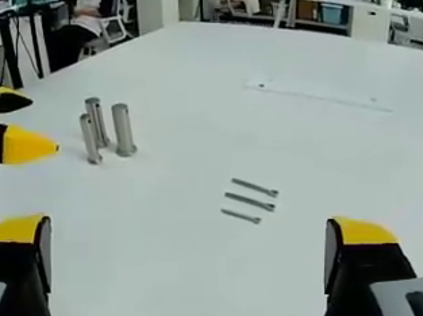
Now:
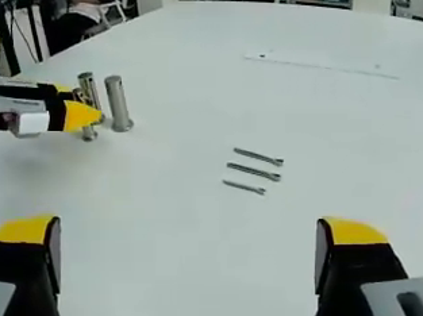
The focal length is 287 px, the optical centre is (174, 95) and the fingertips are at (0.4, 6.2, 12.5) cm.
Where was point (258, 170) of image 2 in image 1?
[254, 200]
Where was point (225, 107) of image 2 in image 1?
[224, 136]
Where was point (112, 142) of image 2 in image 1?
[116, 166]
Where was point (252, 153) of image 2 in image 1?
[248, 183]
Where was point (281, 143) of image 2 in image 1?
[278, 173]
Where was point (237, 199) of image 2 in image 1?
[233, 227]
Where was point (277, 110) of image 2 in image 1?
[274, 141]
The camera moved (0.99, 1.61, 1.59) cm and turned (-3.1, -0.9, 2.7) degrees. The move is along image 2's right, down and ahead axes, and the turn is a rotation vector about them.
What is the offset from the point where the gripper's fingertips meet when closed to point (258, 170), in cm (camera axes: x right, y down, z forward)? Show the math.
In image 1: (254, 200)
Lens distortion: too large to triangulate
Depth ≈ 25.0 cm
Right of the camera ≈ 7.7 cm
Down from the camera ≈ 6.9 cm
Offset = (right, down, depth) - fingertips = (7.7, 6.9, 25.0) - (0.4, 6.2, 12.5) = (7.3, 0.7, 12.5) cm
Between the fingers? no
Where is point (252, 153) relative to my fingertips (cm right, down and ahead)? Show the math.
In image 1: (248, 183)
Lens distortion: too large to triangulate
Depth ≈ 27.3 cm
Right of the camera ≈ 7.7 cm
Down from the camera ≈ 5.7 cm
Offset = (right, down, depth) - fingertips = (7.7, 5.7, 27.3) - (0.4, 6.2, 12.5) = (7.3, -0.5, 14.8) cm
Between the fingers? no
